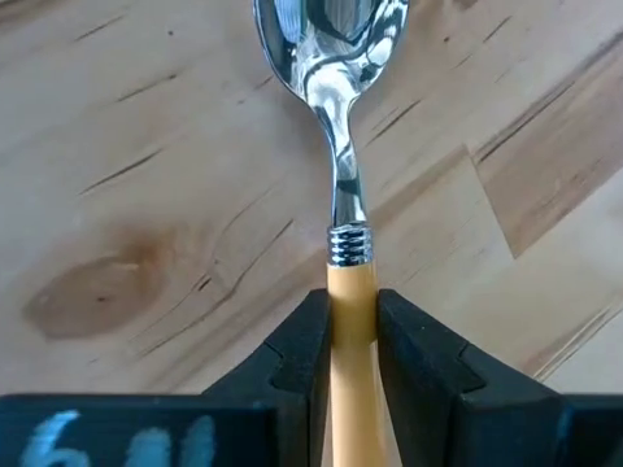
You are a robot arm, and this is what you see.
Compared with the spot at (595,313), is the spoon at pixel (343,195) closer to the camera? Yes
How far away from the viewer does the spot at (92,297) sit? About 9.5 centimetres
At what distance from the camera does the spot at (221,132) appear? About 9.9 centimetres
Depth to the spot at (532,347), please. About 14.7 centimetres
